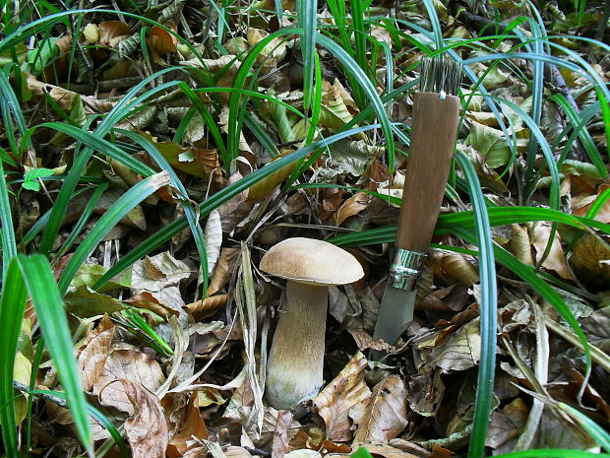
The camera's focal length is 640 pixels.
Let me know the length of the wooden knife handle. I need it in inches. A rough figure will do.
3 inches.
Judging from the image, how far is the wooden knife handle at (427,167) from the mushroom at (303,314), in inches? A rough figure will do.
4 inches.
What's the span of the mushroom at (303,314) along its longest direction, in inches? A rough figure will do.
4 inches.
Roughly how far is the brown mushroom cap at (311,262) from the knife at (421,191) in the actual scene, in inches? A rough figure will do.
3 inches.
